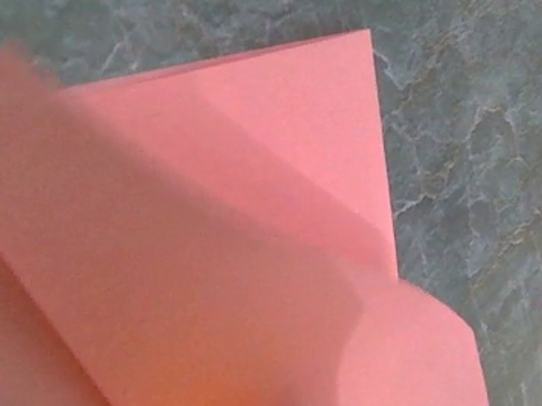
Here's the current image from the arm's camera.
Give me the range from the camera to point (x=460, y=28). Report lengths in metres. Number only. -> 0.130
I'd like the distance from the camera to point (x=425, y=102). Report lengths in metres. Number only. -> 0.123
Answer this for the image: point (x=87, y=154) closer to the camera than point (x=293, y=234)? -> yes
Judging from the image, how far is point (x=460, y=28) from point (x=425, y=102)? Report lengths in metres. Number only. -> 0.021
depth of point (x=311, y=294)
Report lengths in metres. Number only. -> 0.095
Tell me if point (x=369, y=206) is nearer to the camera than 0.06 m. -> no
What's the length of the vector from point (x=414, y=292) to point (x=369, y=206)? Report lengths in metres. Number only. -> 0.026
